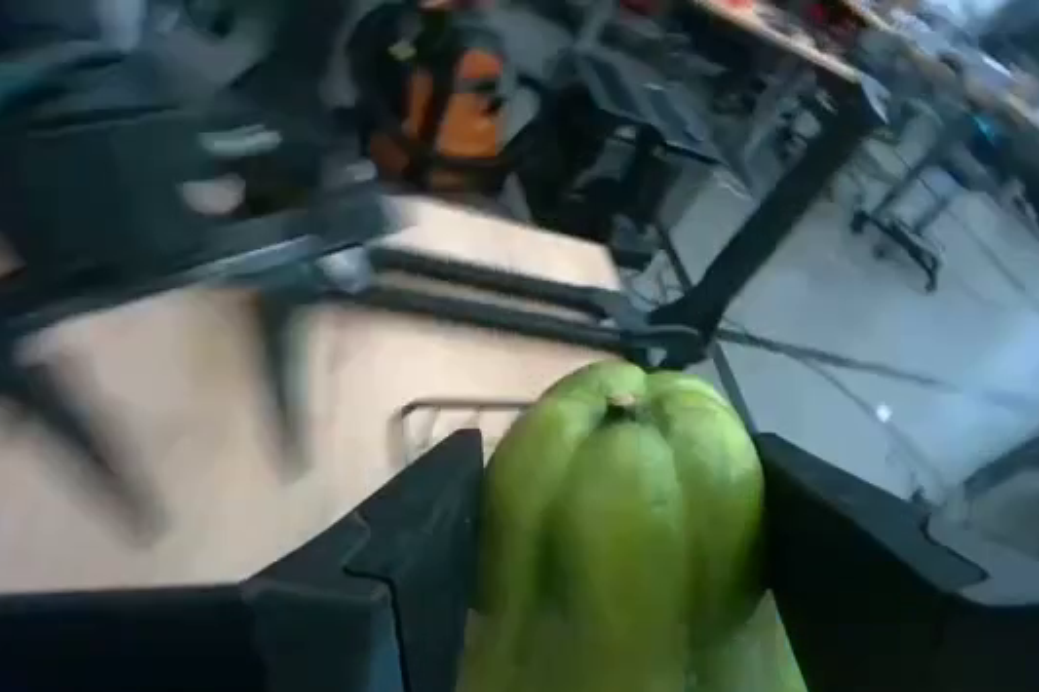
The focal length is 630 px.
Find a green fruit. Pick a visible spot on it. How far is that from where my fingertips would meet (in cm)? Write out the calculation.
Where the fingertips would meet: pixel (623, 464), depth ≈ 10.9 cm
Green fruit: pixel (624, 499), depth ≈ 8.1 cm
Ahead = object depth − fingertip depth = 8.1 − 10.9 = -2.8 cm
Right of the fingertips ≈ -0.2 cm
Down from the fingertips ≈ 0.0 cm
Distance = √(ahead² + right² + down²) = √((-2.8)² + (-0.2)² + 0.0²) = 2.8 cm
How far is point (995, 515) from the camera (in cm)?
249.7
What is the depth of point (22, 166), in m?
0.140
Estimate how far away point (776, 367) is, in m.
2.506
